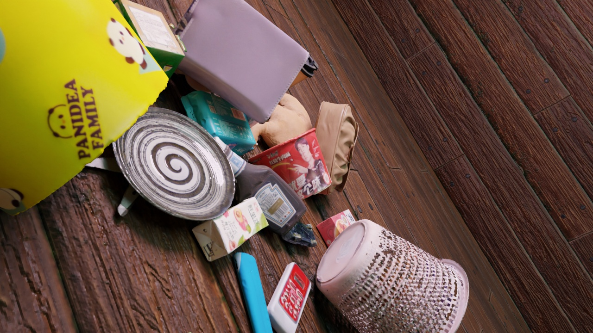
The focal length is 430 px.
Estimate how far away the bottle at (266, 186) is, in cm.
68.8
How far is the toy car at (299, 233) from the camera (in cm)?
77.0
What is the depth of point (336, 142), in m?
0.897
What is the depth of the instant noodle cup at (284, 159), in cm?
78.7
